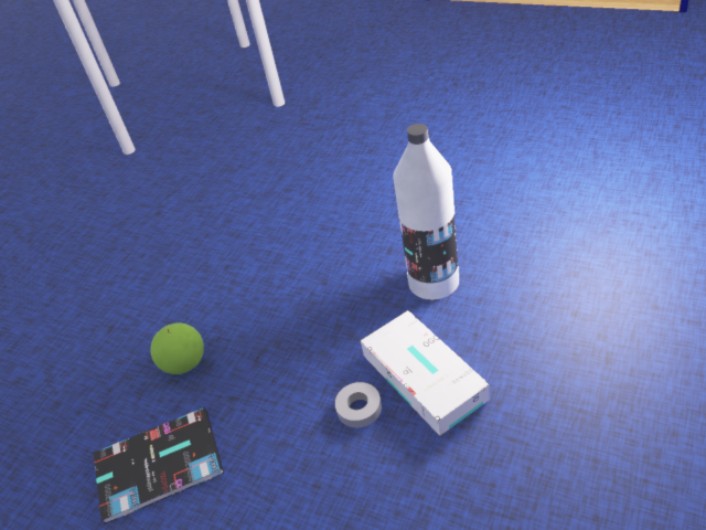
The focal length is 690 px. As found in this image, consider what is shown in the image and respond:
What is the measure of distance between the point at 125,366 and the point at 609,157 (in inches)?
39.27

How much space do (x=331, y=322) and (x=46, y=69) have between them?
1.45 meters

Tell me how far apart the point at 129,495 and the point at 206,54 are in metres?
1.38

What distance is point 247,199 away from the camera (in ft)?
4.80

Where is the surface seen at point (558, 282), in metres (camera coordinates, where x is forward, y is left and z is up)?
(1.156, -0.347, -0.029)

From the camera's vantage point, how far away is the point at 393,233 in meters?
1.31

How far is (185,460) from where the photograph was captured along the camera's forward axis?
3.301ft

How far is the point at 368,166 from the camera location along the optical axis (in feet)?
4.86

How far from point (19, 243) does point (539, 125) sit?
1137 mm

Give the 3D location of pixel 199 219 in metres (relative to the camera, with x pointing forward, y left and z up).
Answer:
(1.440, 0.317, 0.095)

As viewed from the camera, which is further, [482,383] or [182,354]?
[182,354]

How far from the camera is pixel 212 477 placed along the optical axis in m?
0.99

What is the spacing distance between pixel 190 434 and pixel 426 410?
355 millimetres

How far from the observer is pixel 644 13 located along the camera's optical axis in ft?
5.85

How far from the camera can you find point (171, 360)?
1.09 meters

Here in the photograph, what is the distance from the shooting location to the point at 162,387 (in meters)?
1.13

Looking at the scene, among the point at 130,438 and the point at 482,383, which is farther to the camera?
the point at 130,438

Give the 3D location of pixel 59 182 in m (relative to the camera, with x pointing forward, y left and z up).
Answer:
(1.625, 0.681, 0.190)

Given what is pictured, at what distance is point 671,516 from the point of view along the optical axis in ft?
2.78

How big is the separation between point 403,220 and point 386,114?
61.1 centimetres
